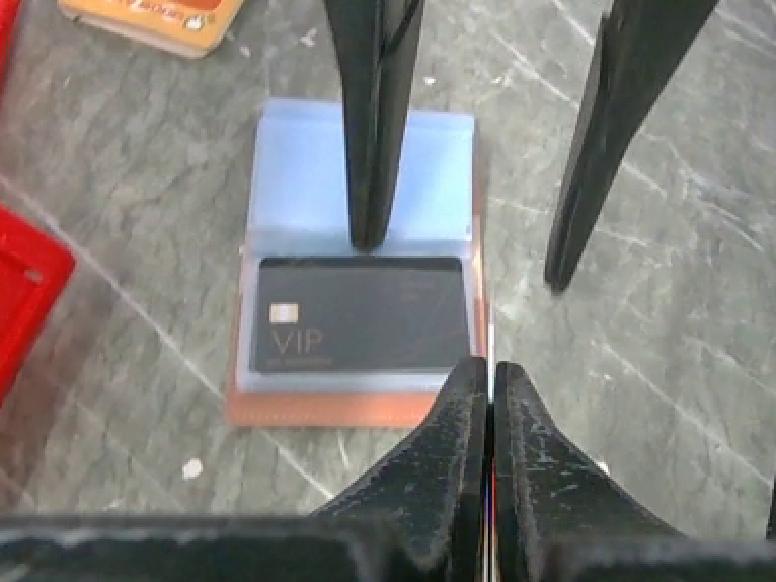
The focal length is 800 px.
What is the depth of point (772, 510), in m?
0.34
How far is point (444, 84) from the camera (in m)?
0.41
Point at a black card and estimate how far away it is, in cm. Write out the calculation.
Pixel: (335, 315)
Opposite edges: (256, 316), (467, 316)
Apparent size = 467 − 256 = 211 px
Actual size ≈ 8.6 cm
Depth = focal length × actual size ÷ apparent size = 800 × 8.6 ÷ 211 = 32.6 cm
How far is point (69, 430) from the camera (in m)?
0.30
